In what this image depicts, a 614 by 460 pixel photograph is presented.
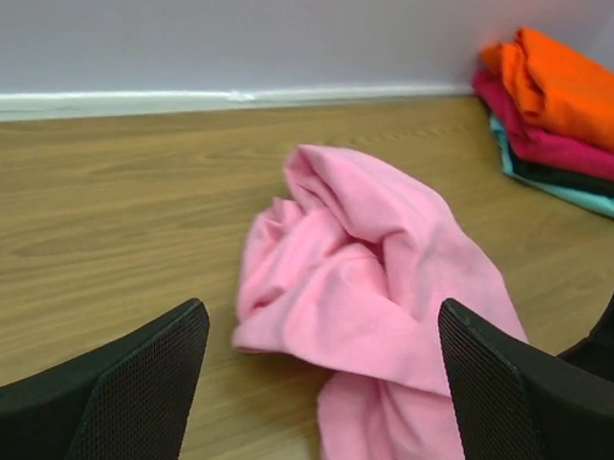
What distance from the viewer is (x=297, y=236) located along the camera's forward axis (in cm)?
33.9

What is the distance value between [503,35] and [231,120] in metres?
0.395

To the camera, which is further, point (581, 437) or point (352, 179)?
point (352, 179)

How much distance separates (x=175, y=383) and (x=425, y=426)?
7.81 inches

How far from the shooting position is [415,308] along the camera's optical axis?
0.992 feet

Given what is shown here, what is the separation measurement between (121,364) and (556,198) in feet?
1.856

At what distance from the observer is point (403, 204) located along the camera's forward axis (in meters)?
0.326

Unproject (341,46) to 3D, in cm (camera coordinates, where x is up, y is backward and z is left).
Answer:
(20.6, -54.3, -3.9)

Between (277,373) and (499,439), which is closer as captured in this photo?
(499,439)

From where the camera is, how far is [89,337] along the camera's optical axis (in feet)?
1.044

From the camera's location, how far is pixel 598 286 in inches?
18.55

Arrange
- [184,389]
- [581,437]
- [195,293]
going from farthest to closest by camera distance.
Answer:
[195,293], [184,389], [581,437]

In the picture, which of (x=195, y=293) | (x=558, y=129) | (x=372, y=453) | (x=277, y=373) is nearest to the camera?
(x=372, y=453)

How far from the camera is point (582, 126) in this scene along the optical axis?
1.639 ft

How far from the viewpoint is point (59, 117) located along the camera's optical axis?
17.23 inches

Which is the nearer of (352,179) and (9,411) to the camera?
(9,411)

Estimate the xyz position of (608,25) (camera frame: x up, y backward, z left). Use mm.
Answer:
(306, -689, -449)

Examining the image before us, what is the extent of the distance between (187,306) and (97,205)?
28.2cm

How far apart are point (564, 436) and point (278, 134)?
17.83 inches

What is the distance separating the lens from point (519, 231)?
0.495 m

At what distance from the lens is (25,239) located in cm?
35.3

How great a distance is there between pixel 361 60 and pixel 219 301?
1.171 feet

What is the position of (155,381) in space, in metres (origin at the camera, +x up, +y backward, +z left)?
(-0.035, -0.112, 0.035)
